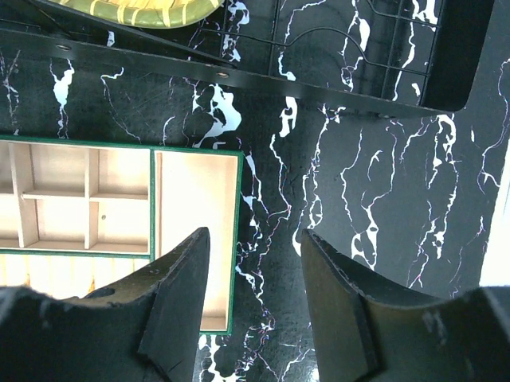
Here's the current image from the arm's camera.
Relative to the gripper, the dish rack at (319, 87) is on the right.
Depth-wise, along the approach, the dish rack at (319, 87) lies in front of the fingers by 8.8 centimetres.
